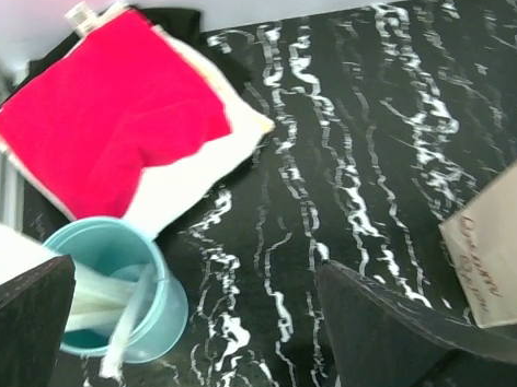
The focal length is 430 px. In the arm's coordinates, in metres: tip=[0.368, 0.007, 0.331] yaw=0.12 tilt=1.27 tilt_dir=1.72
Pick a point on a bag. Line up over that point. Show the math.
Bag: pixel (497, 237)
Going straight down, the gripper lands at: (229, 355)
Offset right in the image ≈ 0.237 m
Offset up in the image ≈ 0.087 m
Image right, in the arm's axes = (cos(yaw), sin(yaw)) = (cos(0.12), sin(0.12)) = (0.993, 0.120)
Image up, in the arm's axes = (-sin(yaw), cos(yaw)) = (-0.120, 0.993)
Move = offset right * image right + offset up * image up = 0.237 * (0.993, 0.120) + 0.087 * (-0.120, 0.993) = (0.225, 0.115) m
Goal = tip + move = (0.368, 0.007) + (0.225, 0.115) = (0.593, 0.122) m
Length of the move = sqrt(0.225^2 + 0.115^2) = 0.253 m
Lined up to begin with (within 0.02 m)? 0.253 >= 0.02, so no
